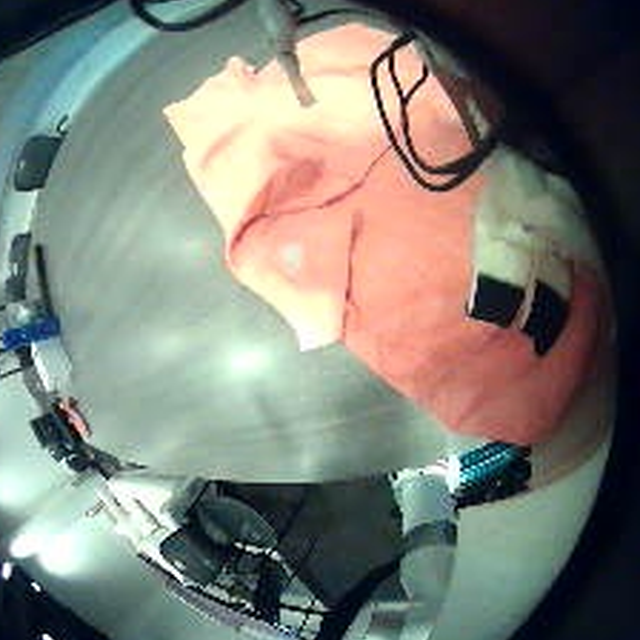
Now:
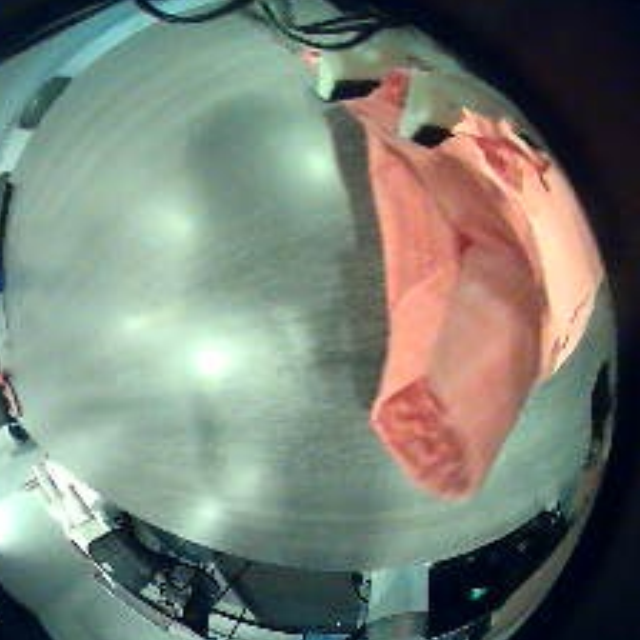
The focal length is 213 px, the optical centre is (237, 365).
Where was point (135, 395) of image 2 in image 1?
[201, 373]
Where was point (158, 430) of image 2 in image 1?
[219, 391]
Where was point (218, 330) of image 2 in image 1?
[243, 321]
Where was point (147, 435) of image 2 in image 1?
[211, 398]
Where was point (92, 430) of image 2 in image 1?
[169, 412]
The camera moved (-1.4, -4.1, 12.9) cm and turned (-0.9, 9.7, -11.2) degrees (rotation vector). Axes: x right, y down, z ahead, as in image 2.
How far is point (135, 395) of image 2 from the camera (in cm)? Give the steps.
Same point in image 1: (201, 373)
Lens distortion: too large to triangulate
Estimated depth ≈ 20.5 cm
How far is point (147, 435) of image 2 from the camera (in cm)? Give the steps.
Same point in image 1: (211, 398)
Lens distortion: too large to triangulate
Estimated depth ≈ 21.5 cm
